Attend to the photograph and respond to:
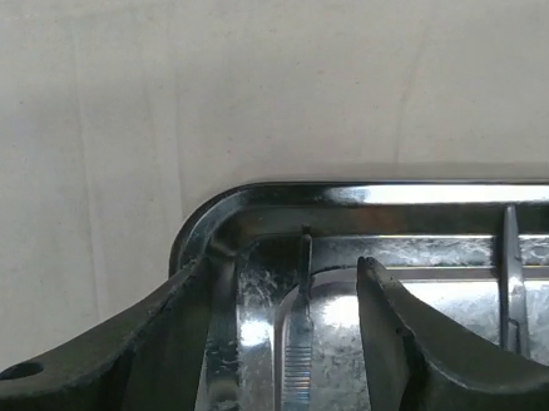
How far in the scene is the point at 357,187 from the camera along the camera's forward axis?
174 millimetres

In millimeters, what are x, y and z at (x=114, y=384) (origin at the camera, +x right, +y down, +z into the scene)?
(-23, 25, 72)

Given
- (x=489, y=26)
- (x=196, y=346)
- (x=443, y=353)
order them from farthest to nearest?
(x=489, y=26)
(x=196, y=346)
(x=443, y=353)

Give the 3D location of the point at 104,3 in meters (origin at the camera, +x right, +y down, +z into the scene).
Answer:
(-0.059, -0.070, 0.170)

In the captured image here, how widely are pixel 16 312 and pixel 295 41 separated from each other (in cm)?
14.4

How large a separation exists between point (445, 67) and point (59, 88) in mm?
137

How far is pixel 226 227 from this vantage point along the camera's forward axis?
17.8 cm

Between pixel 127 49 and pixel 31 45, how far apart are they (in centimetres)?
3.4

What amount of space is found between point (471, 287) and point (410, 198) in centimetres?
4.2

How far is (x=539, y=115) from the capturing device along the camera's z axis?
167 mm

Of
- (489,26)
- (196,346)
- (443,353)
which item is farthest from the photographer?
(489,26)

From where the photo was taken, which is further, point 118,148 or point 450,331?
point 118,148

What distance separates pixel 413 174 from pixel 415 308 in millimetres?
84

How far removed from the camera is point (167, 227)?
0.183 meters

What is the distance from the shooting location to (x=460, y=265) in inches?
6.98

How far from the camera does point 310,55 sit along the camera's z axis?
0.169m

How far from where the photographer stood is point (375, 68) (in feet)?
0.551

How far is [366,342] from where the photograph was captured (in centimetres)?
12.4

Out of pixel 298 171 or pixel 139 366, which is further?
pixel 298 171

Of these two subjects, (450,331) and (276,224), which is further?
(276,224)

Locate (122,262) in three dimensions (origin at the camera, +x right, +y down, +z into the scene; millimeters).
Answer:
(-56, 21, 186)

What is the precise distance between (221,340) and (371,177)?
3.24 inches

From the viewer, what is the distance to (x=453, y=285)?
0.587 feet
